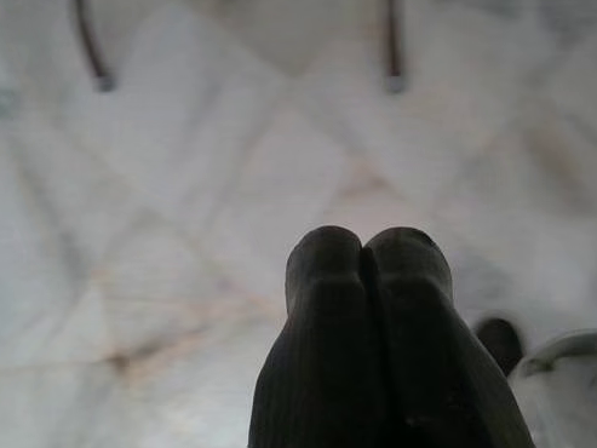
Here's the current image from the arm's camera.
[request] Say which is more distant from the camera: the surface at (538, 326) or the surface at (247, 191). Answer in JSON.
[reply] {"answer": "surface at (247, 191)"}
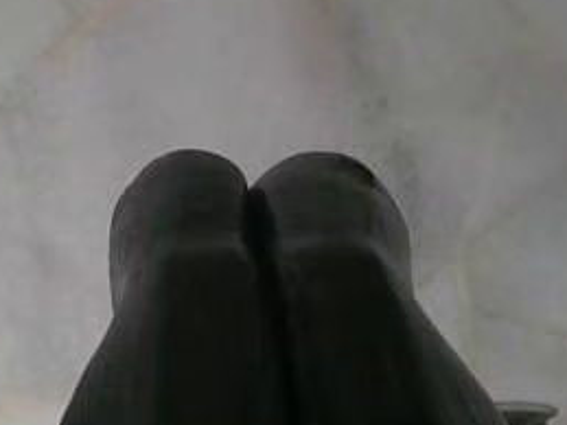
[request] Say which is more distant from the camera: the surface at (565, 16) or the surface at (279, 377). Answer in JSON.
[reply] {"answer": "surface at (565, 16)"}
